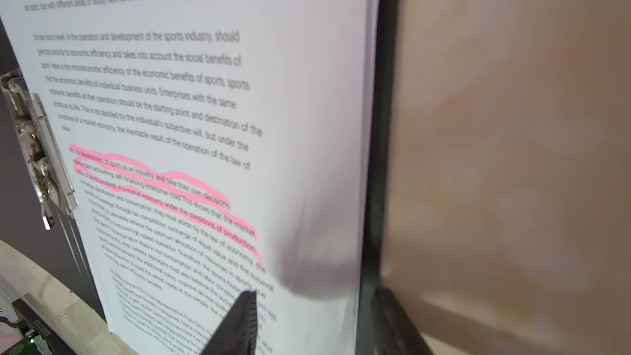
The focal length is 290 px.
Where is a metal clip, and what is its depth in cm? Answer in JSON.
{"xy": [38, 146], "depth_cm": 18.1}
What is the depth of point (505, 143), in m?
0.064
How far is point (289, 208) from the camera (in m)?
0.098
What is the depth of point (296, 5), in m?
0.073
